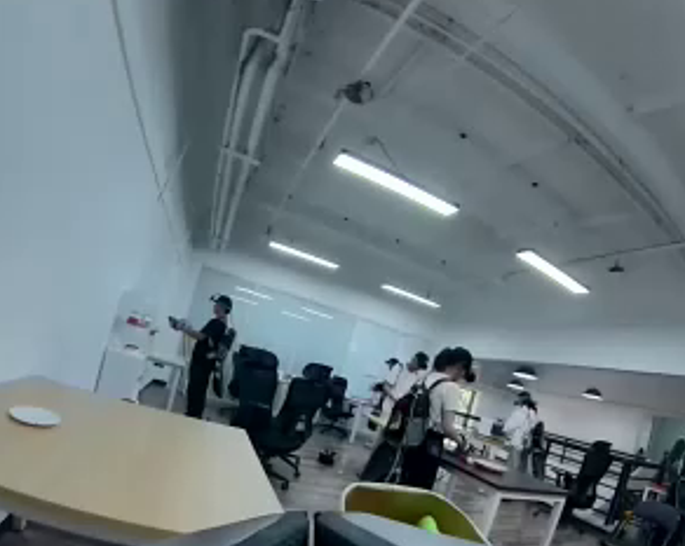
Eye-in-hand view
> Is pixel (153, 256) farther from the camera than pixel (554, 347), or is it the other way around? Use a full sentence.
Between pixel (554, 347) and pixel (153, 256), the one that lies farther from the camera is pixel (554, 347).
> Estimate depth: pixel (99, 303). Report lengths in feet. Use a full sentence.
From where the picture was taken, pixel (99, 303) is about 6.0 feet away.
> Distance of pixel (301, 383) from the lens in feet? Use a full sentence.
The distance between the lens and pixel (301, 383) is 9.9 feet.
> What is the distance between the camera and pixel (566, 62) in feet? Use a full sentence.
The distance between the camera and pixel (566, 62) comes out to 6.4 feet.
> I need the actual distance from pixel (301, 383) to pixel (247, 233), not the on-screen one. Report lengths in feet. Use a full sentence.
Pixel (301, 383) and pixel (247, 233) sit about 9.2 feet from each other.
